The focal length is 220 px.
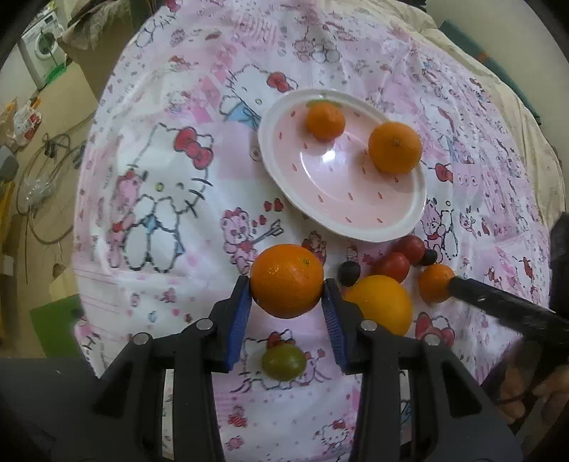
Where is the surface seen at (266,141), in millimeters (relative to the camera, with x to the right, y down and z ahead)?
(-18, -79, 190)

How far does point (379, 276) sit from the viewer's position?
16.4 cm

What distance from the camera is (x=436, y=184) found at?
9.53 inches

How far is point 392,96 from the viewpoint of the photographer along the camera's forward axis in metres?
0.291

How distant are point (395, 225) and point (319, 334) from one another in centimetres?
12.5

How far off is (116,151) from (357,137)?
0.903ft

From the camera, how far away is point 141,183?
0.154 meters

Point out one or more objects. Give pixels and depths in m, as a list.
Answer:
- dark grape [349,273]: 0.177 m
- small mandarin [325,120]: 0.208 m
- green grape [283,363]: 0.131 m
- pink plate [341,227]: 0.176 m
- pink cartoon-print tablecloth [149,199]: 0.153 m
- bigger orange [395,146]: 0.198 m

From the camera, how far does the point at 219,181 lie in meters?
0.177

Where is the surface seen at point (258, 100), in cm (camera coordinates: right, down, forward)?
(-3.2, -15.1, 22.6)

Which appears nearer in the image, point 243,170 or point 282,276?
point 282,276

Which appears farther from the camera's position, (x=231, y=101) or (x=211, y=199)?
(x=231, y=101)

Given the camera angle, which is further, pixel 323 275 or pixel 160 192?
pixel 160 192

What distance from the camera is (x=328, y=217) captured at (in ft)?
0.606

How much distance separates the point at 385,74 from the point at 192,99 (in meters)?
0.319

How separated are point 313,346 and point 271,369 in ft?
0.148

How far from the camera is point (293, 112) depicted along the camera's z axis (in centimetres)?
22.2

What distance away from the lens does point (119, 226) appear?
142mm
